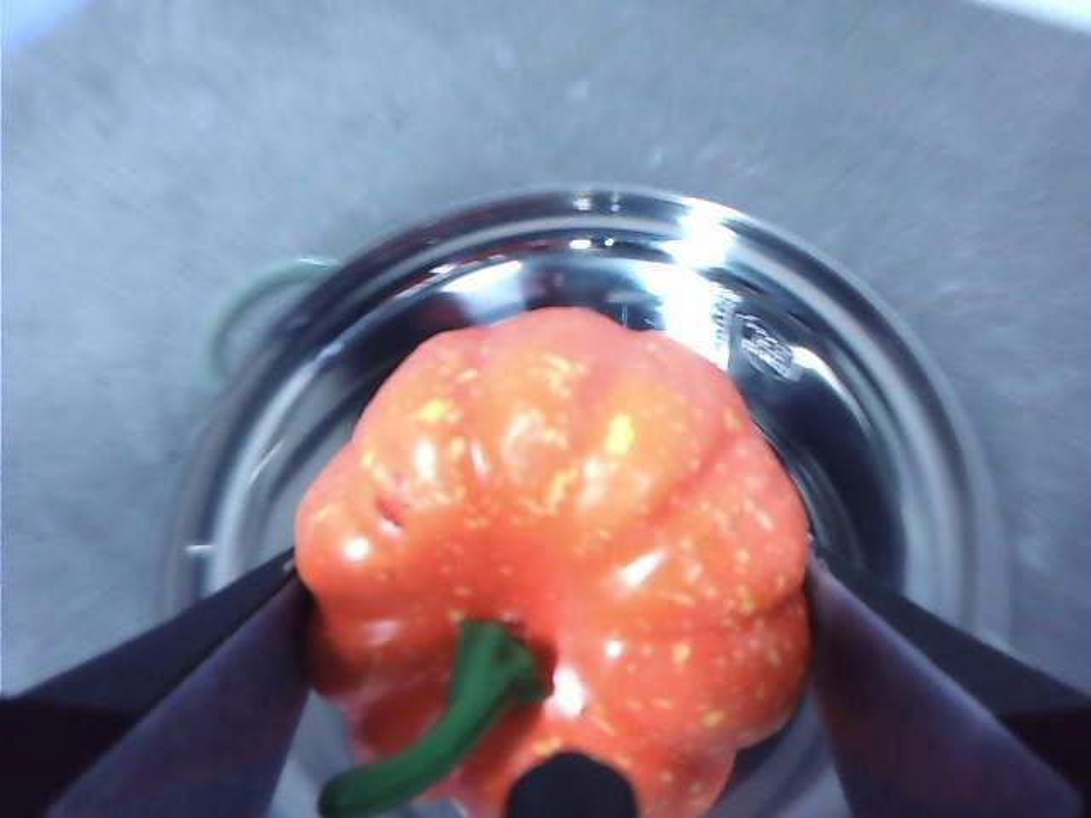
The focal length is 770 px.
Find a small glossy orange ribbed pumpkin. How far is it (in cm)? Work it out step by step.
Pixel: (554, 573)
Endpoints: (297, 563), (803, 563)
Apparent span = 803 − 297 = 506 px
Actual span ≈ 7.5 cm
Distance from the camera = focal length × actual span / apparent span = 770 × 7.5 / 506 = 11.4 cm
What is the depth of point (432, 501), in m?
0.105
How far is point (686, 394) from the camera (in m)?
0.113
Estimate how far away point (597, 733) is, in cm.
10.6
